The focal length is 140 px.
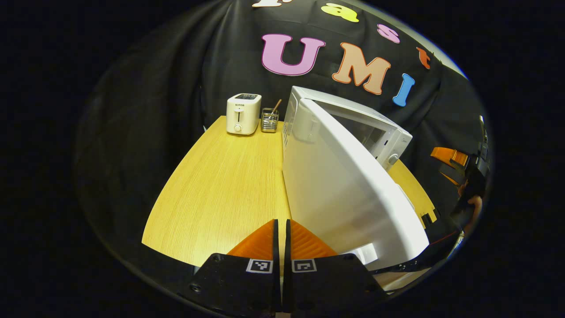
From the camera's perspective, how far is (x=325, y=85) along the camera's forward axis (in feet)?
2.051

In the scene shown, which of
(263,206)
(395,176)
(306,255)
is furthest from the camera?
(395,176)

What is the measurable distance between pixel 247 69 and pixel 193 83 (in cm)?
29.6

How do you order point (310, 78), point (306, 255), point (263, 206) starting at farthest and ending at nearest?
point (310, 78), point (263, 206), point (306, 255)

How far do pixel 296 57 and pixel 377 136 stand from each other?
57.3 cm

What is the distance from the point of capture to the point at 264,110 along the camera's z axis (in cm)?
65.1

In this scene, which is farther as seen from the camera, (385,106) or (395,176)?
(385,106)

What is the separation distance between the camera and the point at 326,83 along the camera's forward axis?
61.2cm

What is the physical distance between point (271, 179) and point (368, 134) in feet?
1.287

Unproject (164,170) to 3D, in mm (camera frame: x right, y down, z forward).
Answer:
(-534, 46, 476)

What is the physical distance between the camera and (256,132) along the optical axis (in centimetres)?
61.5

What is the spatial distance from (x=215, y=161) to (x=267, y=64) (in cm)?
60.7

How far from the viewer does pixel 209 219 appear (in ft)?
0.805

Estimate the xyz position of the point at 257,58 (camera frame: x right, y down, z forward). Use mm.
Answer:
(-130, -602, 538)

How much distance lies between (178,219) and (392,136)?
641 mm

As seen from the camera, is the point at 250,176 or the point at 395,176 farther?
the point at 395,176

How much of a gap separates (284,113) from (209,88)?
0.466 m

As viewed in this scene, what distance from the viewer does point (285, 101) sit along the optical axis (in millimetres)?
715

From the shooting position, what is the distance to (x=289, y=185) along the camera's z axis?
339 mm

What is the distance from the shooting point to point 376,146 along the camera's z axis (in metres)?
0.408

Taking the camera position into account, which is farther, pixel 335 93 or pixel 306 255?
pixel 335 93

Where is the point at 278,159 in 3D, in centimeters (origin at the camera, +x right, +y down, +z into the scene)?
(-1.2, -0.8, 48.1)

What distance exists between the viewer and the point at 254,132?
614mm
